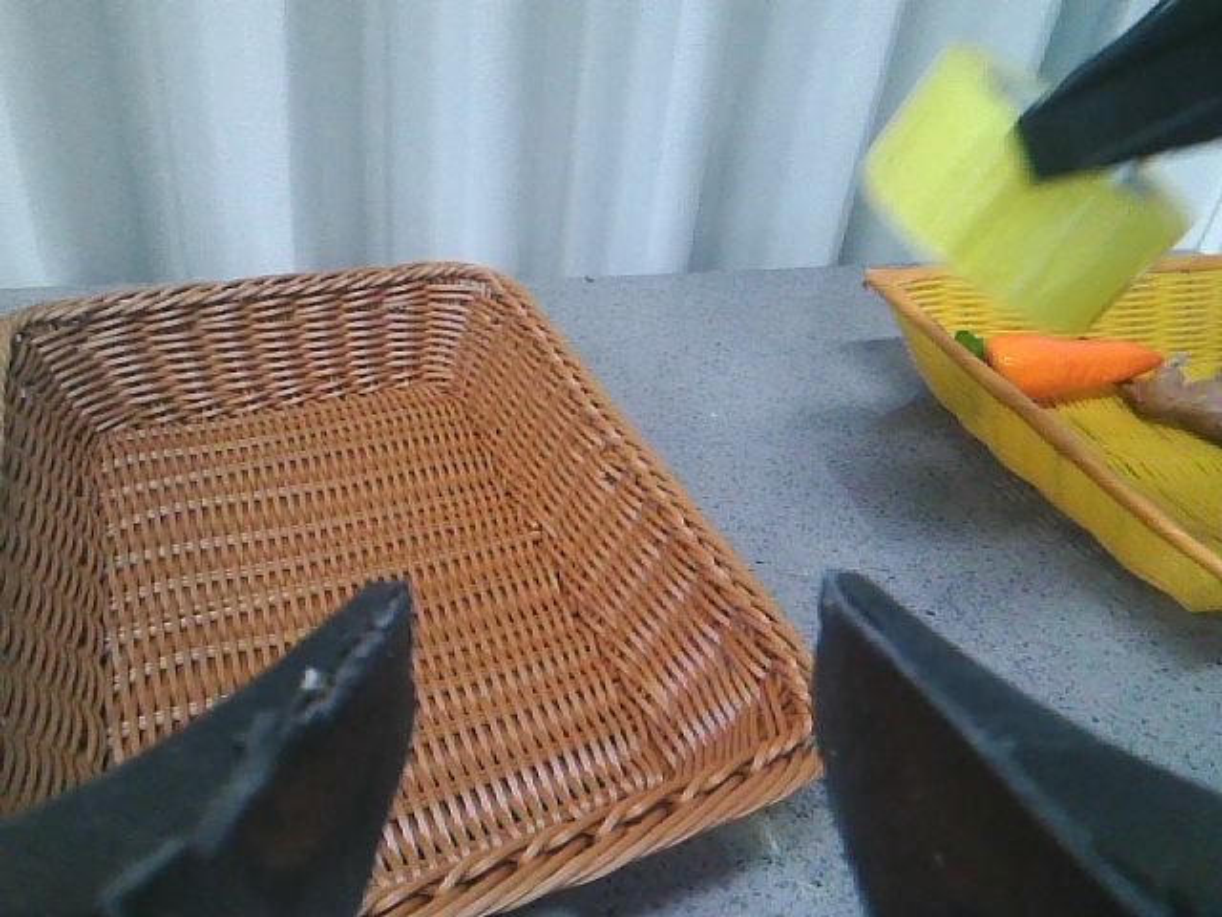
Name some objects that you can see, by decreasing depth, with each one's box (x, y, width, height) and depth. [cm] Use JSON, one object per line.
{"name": "brown ginger root", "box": [1121, 353, 101, 90], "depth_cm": 55.2}
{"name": "orange carrot", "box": [983, 332, 182, 67], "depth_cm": 53.0}
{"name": "yellow basket", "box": [867, 254, 355, 357], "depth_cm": 49.9}
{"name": "brown wicker basket", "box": [0, 264, 819, 649], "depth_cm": 41.0}

